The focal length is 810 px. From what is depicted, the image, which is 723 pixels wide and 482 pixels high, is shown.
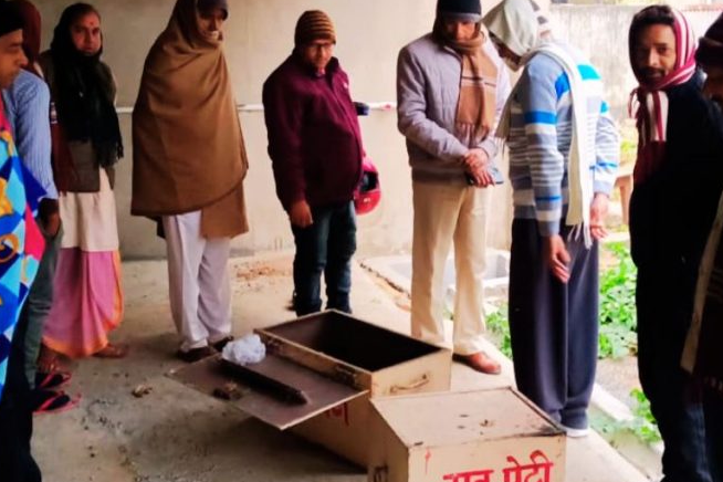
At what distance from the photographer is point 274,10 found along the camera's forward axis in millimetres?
5688

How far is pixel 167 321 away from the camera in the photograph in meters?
4.58

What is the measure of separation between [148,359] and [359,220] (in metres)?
2.61

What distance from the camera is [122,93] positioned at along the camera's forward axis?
550cm

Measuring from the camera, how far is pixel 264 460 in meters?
3.06

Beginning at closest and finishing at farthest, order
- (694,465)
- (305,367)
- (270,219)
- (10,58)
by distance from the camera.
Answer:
1. (10,58)
2. (694,465)
3. (305,367)
4. (270,219)

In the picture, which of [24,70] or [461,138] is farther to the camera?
[461,138]

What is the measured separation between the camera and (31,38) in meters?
3.15

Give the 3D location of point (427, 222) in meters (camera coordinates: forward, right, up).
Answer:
(3.78, 0.31, 0.09)

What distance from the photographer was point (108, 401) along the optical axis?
3566 mm

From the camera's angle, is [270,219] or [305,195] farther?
[270,219]

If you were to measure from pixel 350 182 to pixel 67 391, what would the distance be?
1.55 metres

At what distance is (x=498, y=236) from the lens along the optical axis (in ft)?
22.2

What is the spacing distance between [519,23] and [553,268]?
92cm

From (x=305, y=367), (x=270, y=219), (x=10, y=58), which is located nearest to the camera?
(x=10, y=58)

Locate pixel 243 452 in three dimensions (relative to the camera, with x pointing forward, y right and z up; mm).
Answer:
(3126, -440, -793)

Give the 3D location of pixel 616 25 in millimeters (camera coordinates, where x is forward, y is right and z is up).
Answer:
(10957, 3554, 2997)

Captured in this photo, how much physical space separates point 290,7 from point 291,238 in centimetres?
168

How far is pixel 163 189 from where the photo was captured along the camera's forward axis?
373cm

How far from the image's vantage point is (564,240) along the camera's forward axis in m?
3.00

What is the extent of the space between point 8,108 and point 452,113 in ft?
6.00

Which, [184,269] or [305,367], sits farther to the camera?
[184,269]

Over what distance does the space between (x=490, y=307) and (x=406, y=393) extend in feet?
10.0
